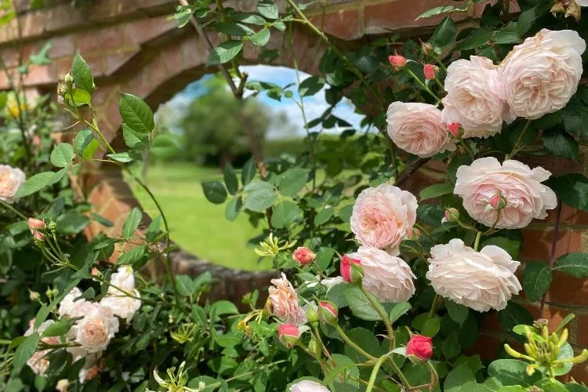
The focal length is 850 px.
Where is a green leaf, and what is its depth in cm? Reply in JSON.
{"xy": [136, 114], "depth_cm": 91.5}
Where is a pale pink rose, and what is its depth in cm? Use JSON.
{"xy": [508, 188], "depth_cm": 79.5}
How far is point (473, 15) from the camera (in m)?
0.96
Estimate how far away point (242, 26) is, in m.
1.01
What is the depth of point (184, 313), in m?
1.10
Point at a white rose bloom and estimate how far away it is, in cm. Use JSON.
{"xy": [473, 275], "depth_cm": 77.8}
